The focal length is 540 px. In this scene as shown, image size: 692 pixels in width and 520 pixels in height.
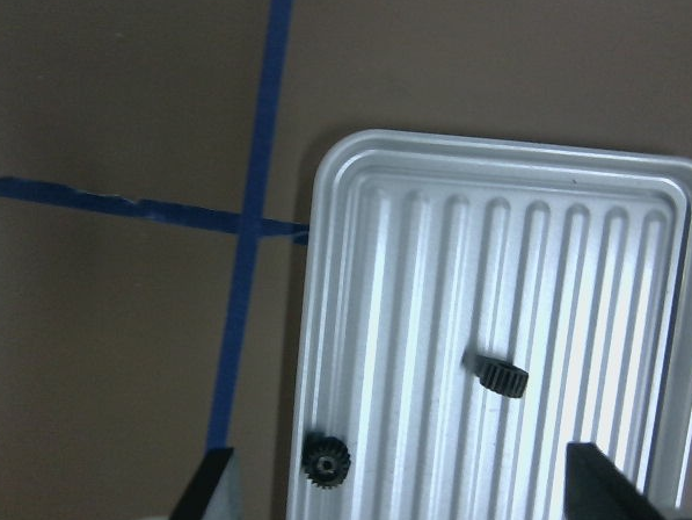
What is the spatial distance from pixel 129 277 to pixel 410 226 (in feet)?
0.45

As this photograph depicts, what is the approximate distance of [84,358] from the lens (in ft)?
0.86

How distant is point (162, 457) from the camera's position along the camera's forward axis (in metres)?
0.27

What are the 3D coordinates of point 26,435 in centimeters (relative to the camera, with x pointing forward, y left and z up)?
(26.6, 15.7, -8.6)

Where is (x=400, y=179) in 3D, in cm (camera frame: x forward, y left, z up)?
(25.9, -2.6, 3.9)

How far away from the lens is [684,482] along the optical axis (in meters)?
0.28

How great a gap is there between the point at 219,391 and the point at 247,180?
10.5 centimetres

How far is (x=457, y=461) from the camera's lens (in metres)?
0.28

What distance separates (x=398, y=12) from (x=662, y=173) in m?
0.15

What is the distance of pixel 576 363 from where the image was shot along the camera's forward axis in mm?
273

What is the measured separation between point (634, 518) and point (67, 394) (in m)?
0.25

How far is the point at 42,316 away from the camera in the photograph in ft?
0.85

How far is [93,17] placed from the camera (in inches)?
9.72

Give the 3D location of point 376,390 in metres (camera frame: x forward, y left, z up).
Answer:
(0.270, -0.015, -0.066)

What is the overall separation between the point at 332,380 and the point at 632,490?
0.17 metres

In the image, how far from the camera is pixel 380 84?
0.26 meters

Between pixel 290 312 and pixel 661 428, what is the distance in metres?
0.20

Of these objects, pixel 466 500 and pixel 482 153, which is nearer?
pixel 482 153

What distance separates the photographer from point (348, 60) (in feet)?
0.83
